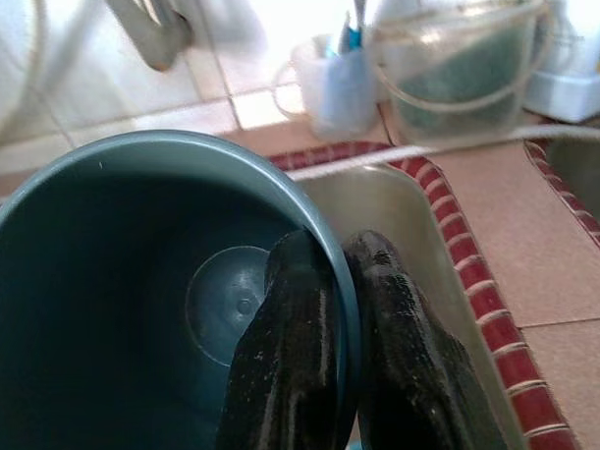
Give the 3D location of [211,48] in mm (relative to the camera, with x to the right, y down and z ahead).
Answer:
(-84, -167, 374)

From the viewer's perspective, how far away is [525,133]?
0.998ft

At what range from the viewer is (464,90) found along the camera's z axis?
27.4 cm

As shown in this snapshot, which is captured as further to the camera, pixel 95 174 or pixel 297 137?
pixel 297 137

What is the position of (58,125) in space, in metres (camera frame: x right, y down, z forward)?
(-0.260, -0.107, 0.426)

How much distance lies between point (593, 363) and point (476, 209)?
0.379 ft

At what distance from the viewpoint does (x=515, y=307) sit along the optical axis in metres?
0.212

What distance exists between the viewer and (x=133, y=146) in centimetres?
8.1

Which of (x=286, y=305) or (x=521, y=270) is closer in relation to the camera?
(x=286, y=305)

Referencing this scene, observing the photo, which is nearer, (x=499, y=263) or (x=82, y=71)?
(x=499, y=263)

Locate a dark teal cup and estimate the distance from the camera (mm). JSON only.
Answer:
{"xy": [136, 284], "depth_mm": 135}

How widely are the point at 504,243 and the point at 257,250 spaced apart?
0.173 metres

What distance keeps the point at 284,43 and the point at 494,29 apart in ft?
0.615

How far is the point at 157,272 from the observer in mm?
139

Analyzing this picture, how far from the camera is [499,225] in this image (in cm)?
25.5

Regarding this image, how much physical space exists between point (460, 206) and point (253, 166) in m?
0.231

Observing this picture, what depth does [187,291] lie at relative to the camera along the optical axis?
0.481ft

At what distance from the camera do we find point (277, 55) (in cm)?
37.7
